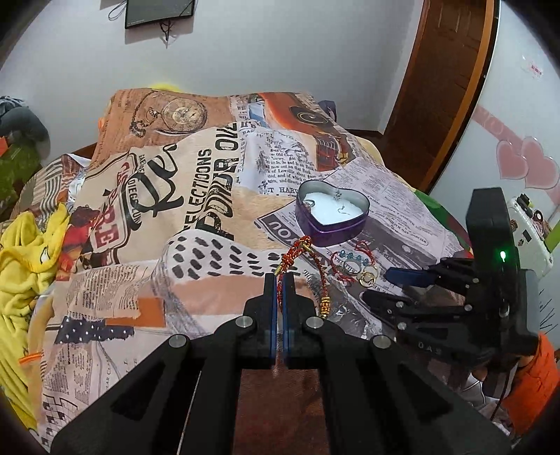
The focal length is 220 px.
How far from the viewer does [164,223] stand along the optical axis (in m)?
0.23

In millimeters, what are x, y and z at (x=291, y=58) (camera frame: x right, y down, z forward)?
(70, -1156, 1161)

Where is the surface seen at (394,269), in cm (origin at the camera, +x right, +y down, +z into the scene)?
(12.5, 4.8, 21.0)

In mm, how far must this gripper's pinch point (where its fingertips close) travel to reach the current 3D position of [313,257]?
114

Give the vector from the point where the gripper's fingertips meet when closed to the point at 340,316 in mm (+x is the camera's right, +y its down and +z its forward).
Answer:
(51, 42, 36)

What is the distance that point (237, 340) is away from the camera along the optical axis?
0.229ft

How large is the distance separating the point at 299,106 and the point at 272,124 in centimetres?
16.6

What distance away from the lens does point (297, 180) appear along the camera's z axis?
1.140 feet

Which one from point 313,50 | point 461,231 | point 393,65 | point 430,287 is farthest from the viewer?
point 393,65

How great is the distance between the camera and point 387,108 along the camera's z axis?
5.939ft

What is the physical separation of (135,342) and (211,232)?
12.4 cm

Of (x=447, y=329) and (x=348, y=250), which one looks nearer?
(x=447, y=329)

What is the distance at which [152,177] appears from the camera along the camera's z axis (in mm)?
283

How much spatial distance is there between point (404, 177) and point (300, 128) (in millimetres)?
1531

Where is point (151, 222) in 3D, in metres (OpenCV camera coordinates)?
(-0.162, -0.004, 0.236)

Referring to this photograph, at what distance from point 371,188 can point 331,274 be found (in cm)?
21.1

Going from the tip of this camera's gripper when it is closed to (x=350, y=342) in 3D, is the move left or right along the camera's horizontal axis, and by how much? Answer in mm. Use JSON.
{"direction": "right", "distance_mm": 26}

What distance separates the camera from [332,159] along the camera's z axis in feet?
1.38

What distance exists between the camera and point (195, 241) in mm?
184

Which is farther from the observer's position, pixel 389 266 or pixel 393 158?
pixel 393 158

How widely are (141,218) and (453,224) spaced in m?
0.54

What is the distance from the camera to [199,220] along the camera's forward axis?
7.98 inches

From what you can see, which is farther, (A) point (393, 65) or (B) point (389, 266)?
(A) point (393, 65)

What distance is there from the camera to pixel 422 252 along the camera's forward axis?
249 millimetres

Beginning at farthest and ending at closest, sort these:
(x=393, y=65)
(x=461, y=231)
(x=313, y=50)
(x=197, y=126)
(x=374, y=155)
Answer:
1. (x=393, y=65)
2. (x=313, y=50)
3. (x=374, y=155)
4. (x=197, y=126)
5. (x=461, y=231)

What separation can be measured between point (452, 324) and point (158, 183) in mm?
384

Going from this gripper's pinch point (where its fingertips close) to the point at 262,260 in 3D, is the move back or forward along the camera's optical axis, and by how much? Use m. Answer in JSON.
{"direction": "forward", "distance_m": 0.084}
